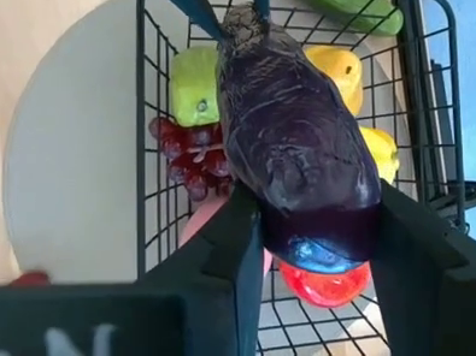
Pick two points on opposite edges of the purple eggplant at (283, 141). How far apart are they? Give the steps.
Actual size: about 3.5 cm
Edge pixels: (231, 165), (348, 112)
Size in pixels = sqrt((348 - 231)^2 + (165 - 112)^2) = 128 px
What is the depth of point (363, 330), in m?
0.387
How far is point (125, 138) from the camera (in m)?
0.347
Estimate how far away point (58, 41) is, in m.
0.338
